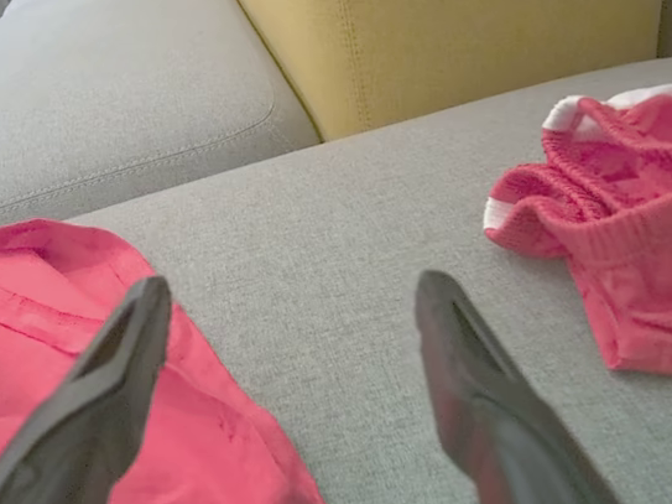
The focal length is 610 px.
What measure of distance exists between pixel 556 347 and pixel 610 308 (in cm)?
2.4

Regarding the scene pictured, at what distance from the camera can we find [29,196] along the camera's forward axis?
1.780ft

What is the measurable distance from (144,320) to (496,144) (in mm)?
305

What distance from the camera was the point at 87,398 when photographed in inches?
3.07

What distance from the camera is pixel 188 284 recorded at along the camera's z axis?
11.45 inches

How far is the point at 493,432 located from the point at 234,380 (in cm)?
16.5

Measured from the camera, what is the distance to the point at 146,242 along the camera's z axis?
338 mm

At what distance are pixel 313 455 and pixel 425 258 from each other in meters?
0.109

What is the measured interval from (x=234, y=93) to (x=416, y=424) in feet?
1.573

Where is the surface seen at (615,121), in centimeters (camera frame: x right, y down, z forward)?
(10.5, -4.9, 23.9)

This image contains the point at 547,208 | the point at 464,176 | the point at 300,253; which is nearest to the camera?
the point at 547,208

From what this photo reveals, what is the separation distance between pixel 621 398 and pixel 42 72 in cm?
75.6

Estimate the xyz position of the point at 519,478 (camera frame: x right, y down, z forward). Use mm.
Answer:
(21, 27, 74)

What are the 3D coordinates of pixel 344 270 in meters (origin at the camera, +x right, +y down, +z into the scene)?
(0.004, 0.009, 0.278)

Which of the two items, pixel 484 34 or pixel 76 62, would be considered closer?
pixel 484 34

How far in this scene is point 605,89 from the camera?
41.4 centimetres

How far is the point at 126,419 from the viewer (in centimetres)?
8.1

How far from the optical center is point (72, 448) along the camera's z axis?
0.234ft

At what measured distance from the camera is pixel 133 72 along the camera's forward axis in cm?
67.6

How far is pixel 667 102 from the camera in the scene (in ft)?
0.843

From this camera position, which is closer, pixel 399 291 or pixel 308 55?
pixel 399 291

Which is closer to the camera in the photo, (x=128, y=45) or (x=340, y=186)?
(x=340, y=186)

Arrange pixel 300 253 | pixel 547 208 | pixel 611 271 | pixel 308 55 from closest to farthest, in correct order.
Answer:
pixel 611 271
pixel 547 208
pixel 300 253
pixel 308 55
